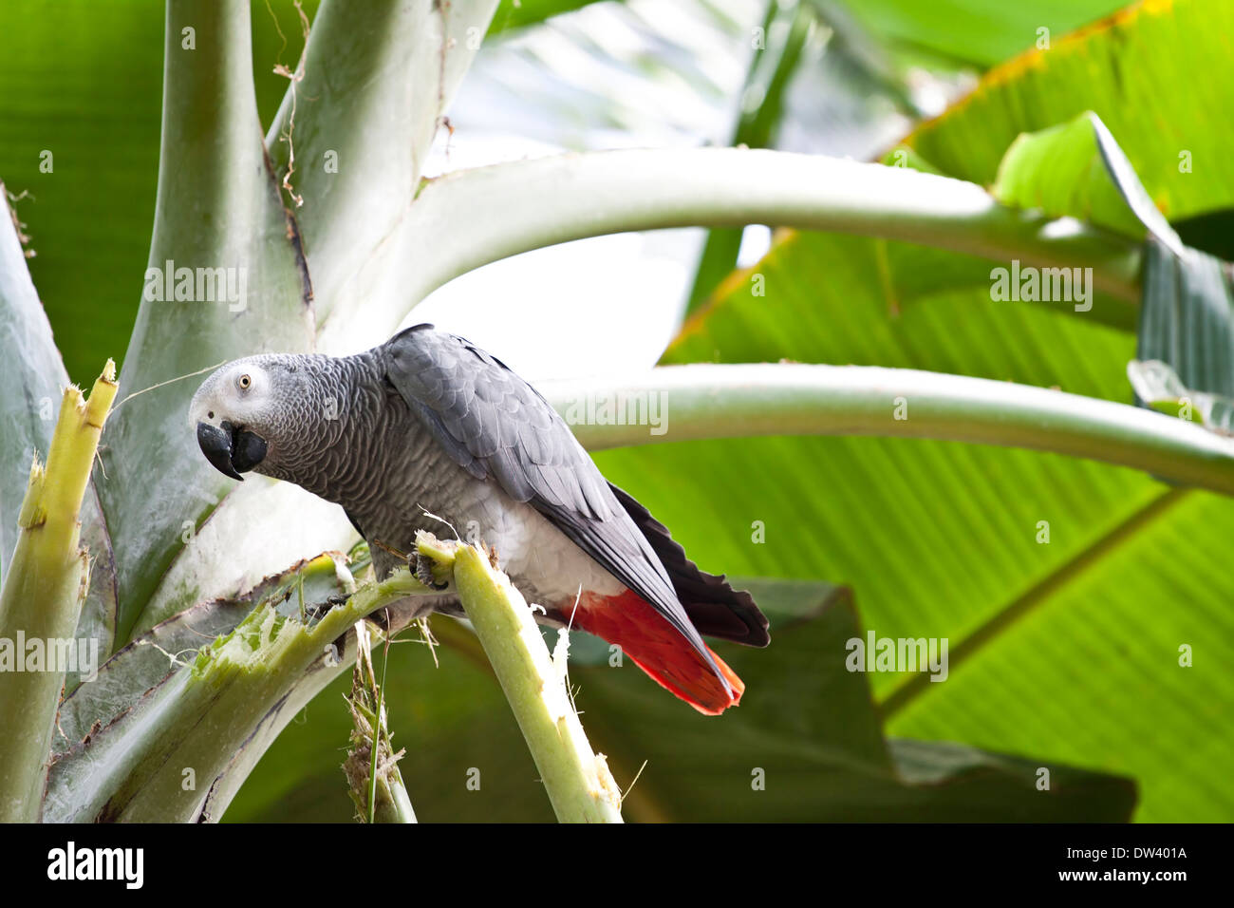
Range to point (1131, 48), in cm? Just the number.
101.7

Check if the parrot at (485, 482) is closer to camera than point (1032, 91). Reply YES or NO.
YES

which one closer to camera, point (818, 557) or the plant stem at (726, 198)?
plant stem at (726, 198)

